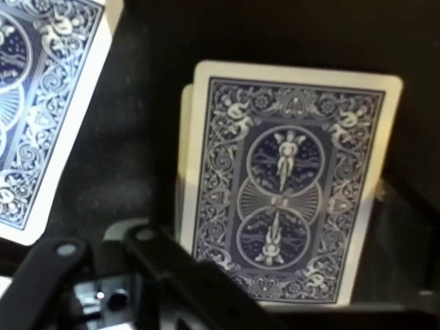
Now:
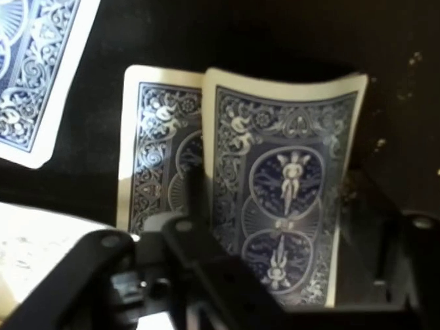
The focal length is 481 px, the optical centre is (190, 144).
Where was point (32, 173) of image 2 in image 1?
[25, 250]
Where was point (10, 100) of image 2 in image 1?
[5, 182]
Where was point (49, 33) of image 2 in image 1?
[44, 120]
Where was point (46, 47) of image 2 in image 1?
[41, 133]
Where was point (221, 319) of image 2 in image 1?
on the gripper
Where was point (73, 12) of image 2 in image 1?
[67, 100]
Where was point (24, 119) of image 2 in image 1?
[18, 199]
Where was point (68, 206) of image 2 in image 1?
hidden
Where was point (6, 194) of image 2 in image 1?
out of view
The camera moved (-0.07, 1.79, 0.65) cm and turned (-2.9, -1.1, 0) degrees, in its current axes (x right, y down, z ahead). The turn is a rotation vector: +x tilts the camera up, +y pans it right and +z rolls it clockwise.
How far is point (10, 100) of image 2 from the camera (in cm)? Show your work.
In image 1: (5, 182)
Lens distortion: small
Without the rotation = (5, 182) rotated by (2.9, 1.1, 0) degrees = (16, 157)
Parallax in y = 157 - 100 = 57 px
Pixels from centre = 157 - 144 = 13 px
Depth = (focal length · move down - pixels from centre · move ahead) / parallax = (481 · 1.79 - 13 · 0.65) / 57 = (860.99 - 8.45) / 57 = 852.54 / 57 = 15.0 cm
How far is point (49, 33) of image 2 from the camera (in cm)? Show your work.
In image 1: (44, 120)
Lens distortion: small
Without the rotation = (44, 120) rotated by (2.9, 1.1, 0) degrees = (53, 96)
Parallax in y = 96 - 33 = 63 px
Pixels from centre = 96 - 144 = -48 px
Depth = (focal length · move down - pixels from centre · move ahead) / parallax = (481 · 1.79 - (-48) · 0.65) / 63 = (860.99 - (-31.2)) / 63 = 892.19 / 63 = 14.2 cm
